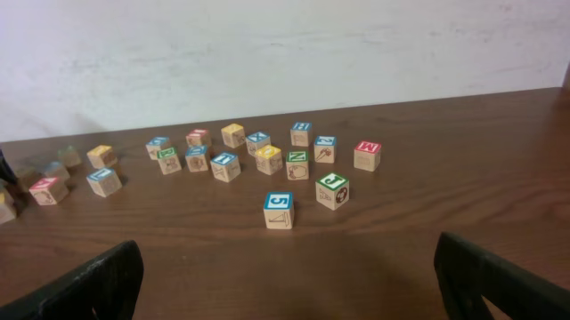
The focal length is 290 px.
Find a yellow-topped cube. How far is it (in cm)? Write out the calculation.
Location: (232, 132)
Edge pixels: (229, 125), (239, 145)
Size in pixels = sqrt((239 - 229)^2 + (145 - 125)^2) = 22 px
True size: about 4.0 cm
Distance = focal length * true size / size in pixels = 290 * 4.0 / 22 = 52.7 cm
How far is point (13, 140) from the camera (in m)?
0.651
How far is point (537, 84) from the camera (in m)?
0.588
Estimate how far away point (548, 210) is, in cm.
31.3
